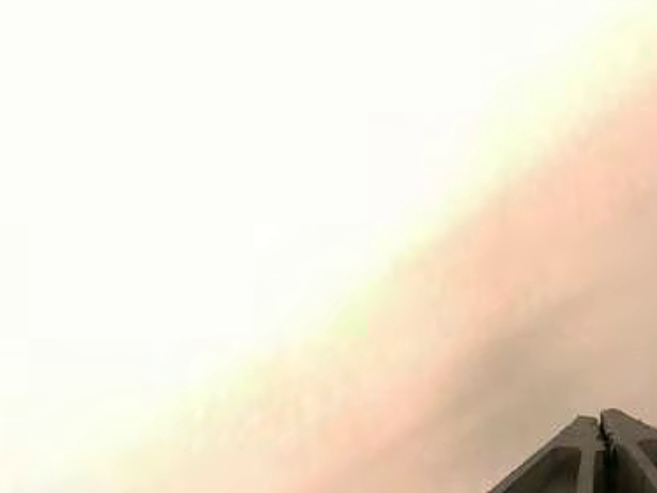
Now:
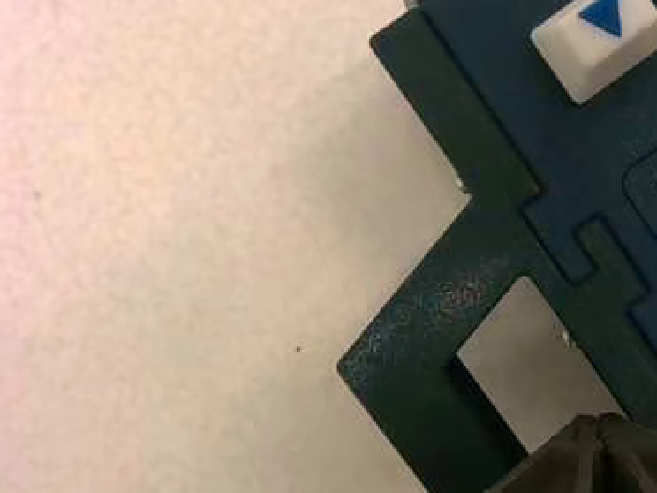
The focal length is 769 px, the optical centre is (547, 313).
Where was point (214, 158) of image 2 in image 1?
out of view
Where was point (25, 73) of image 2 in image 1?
out of view
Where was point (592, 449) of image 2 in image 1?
on the gripper
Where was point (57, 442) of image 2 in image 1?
out of view
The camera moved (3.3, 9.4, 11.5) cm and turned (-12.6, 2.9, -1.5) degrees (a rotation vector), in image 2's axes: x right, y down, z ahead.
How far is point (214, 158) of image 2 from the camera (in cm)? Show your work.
Match in image 1: out of view, so can't triangulate
Depth: about 20.0 cm
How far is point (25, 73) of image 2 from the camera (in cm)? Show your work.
Match in image 1: out of view, so can't triangulate
Depth: about 19.4 cm
